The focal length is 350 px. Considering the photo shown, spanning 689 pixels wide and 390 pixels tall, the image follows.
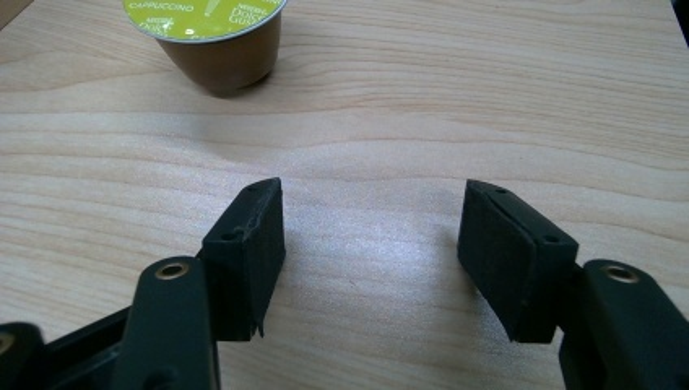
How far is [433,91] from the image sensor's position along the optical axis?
0.462ft

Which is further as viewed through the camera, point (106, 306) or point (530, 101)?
point (530, 101)

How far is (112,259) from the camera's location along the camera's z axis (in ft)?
0.347

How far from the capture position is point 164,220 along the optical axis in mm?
112

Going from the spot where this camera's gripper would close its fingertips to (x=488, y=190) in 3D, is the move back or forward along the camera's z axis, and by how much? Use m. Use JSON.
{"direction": "back", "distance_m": 0.027}

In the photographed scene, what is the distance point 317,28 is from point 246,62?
0.056 m

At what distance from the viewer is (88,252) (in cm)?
10.7

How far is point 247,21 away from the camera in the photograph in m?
0.106

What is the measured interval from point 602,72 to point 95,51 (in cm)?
21.6

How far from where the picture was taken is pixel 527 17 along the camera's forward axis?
0.540ft

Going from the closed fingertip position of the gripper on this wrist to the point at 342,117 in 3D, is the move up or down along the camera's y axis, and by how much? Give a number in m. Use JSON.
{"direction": "up", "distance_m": 0.036}

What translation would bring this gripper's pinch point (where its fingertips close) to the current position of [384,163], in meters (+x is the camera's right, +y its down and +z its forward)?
(0.005, -0.018, 0.011)

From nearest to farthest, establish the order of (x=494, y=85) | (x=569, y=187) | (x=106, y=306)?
1. (x=106, y=306)
2. (x=569, y=187)
3. (x=494, y=85)

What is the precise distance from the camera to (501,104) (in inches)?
5.41

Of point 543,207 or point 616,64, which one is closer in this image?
point 543,207

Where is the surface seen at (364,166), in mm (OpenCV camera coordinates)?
(7, -10, 123)

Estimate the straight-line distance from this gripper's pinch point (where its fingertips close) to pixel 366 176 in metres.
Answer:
0.015

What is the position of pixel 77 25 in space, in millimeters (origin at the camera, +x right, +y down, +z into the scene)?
(-122, -78, 160)

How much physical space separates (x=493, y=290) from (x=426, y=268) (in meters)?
0.027

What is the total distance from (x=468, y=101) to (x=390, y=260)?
74 millimetres

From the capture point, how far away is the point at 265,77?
0.144 m

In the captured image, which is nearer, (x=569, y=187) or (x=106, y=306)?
(x=106, y=306)

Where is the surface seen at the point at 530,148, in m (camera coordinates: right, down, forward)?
(0.068, -0.017, 0.127)

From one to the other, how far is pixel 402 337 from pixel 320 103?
8.9 cm

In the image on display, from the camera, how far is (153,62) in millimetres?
148

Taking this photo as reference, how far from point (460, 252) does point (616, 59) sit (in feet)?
0.400

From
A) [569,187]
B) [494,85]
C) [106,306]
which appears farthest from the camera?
[494,85]
